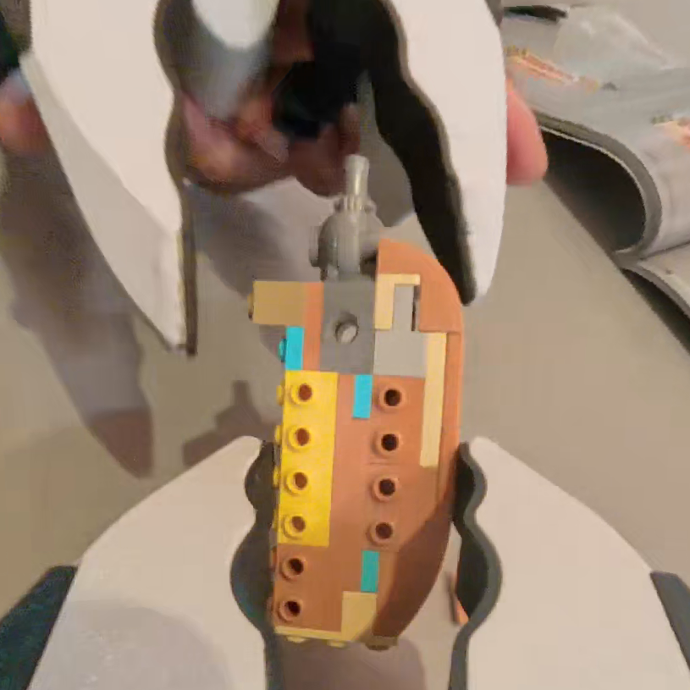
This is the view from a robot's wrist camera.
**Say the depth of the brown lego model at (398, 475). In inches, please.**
4.8 in

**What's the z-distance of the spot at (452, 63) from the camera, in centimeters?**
15.0 cm

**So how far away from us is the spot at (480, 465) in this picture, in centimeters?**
11.4 cm

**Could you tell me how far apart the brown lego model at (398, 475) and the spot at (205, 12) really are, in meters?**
0.120 m

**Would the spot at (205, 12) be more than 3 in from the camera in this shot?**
Yep

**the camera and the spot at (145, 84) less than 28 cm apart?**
Yep

